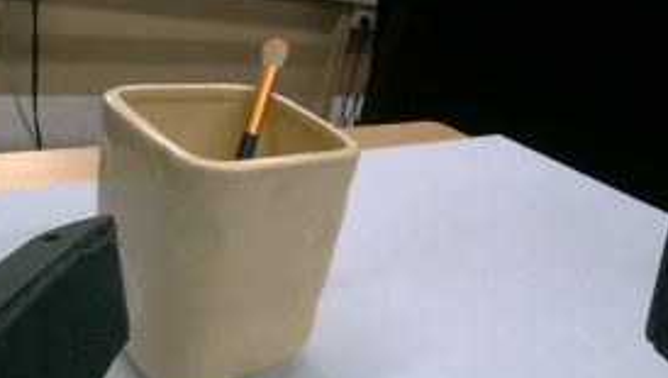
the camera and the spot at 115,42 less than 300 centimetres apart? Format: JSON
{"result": true}

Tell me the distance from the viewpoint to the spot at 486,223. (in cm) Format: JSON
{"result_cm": 45.6}

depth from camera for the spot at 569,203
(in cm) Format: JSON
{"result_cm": 54.3}

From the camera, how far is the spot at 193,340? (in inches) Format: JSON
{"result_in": 7.7}

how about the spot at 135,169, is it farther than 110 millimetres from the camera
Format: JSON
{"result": true}

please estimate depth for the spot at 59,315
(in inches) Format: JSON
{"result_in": 2.8}

